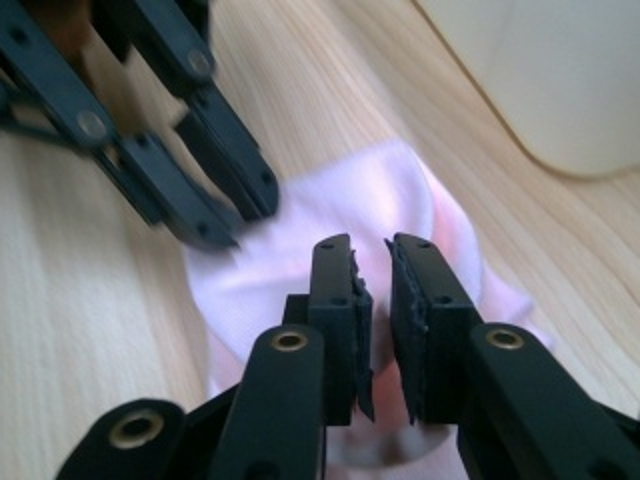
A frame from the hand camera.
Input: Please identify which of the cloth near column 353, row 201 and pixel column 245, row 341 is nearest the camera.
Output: Pixel column 245, row 341.
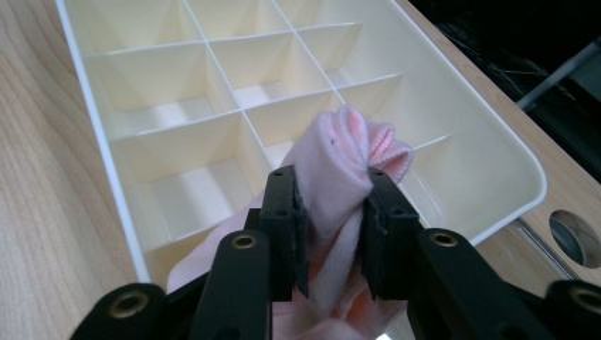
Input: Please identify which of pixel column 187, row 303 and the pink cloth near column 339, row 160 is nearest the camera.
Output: Pixel column 187, row 303.
